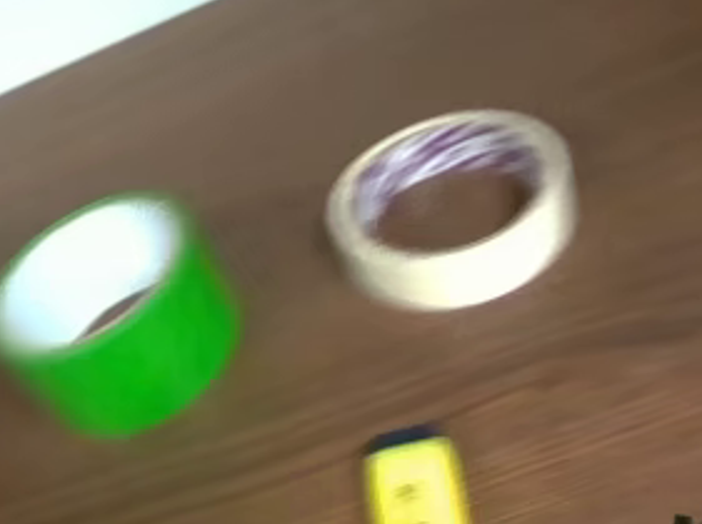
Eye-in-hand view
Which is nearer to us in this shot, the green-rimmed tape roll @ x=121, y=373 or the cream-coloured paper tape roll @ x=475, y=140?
The green-rimmed tape roll is closest.

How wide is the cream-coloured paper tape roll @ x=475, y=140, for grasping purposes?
Around 9.2 centimeters, I'd say.

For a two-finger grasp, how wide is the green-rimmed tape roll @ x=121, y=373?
My estimate is 8.4 centimeters.

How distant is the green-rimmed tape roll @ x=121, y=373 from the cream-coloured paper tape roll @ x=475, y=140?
They're about 17.8 centimeters apart.

